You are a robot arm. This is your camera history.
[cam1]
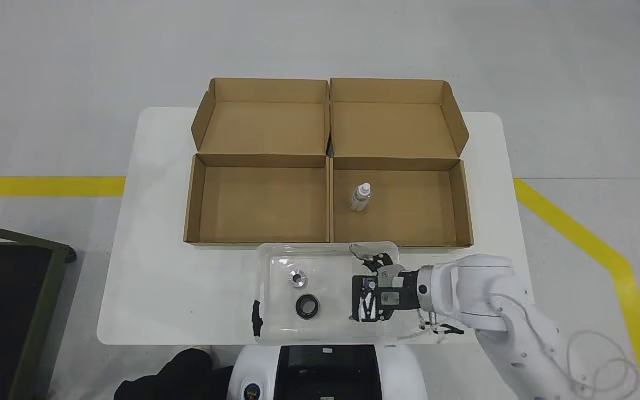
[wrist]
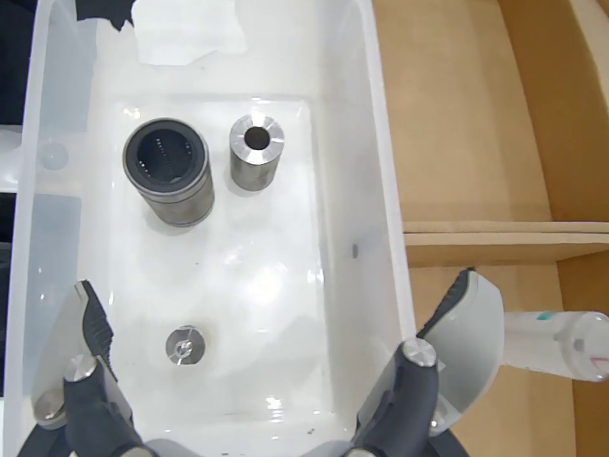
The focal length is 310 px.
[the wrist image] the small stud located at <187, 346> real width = 2.5 cm
